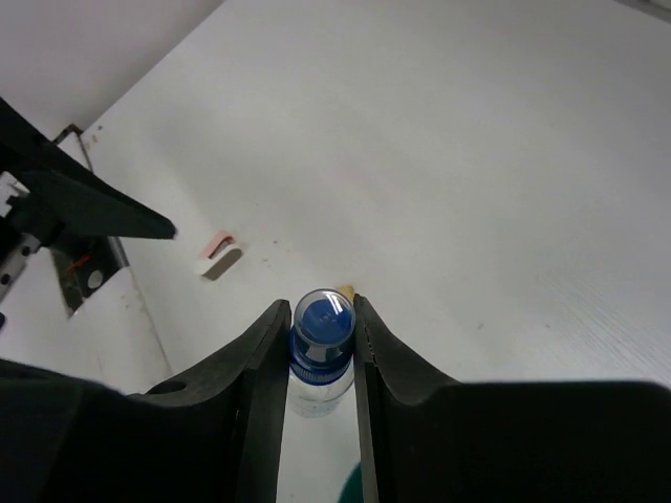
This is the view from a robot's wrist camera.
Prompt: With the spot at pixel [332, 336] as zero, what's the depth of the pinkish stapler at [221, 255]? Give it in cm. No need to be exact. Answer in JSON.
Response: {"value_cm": 41}

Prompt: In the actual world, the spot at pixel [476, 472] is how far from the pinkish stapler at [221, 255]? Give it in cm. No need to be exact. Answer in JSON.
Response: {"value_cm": 52}

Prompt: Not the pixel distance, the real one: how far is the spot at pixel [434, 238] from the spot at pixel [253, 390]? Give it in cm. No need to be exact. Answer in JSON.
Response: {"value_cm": 40}

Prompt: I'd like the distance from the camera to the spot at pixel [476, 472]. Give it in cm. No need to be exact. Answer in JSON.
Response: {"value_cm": 3}

